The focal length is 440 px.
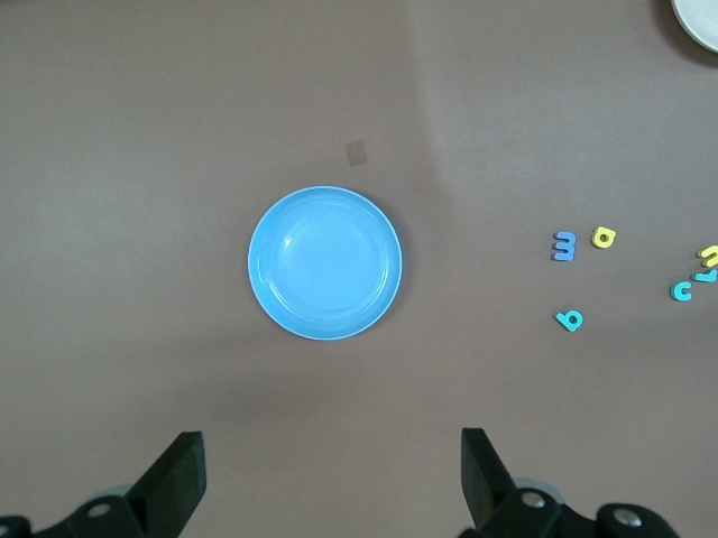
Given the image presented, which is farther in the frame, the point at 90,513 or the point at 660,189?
the point at 660,189

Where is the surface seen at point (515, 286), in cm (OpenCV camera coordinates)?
(20.1, 1.6, 57.0)

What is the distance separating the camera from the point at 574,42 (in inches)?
21.12

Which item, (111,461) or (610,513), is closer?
(610,513)

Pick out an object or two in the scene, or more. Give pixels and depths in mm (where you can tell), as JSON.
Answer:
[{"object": "whitish-beige plate", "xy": [702, 17]}, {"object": "blue plate", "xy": [325, 262], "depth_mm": 571}]

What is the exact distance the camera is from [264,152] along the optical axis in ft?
1.865

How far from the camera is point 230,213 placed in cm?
57.8

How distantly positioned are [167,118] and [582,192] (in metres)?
0.549

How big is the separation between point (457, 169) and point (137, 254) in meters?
0.443

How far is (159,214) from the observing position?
0.583 m

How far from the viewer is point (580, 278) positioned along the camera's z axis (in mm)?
565

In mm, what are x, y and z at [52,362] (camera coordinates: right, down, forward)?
(-440, 126, 610)

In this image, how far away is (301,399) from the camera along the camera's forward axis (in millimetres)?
598

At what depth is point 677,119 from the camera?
1.771 feet

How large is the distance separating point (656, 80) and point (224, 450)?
0.749 meters

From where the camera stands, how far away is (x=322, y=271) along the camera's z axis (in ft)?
1.877

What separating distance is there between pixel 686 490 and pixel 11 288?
0.966 metres
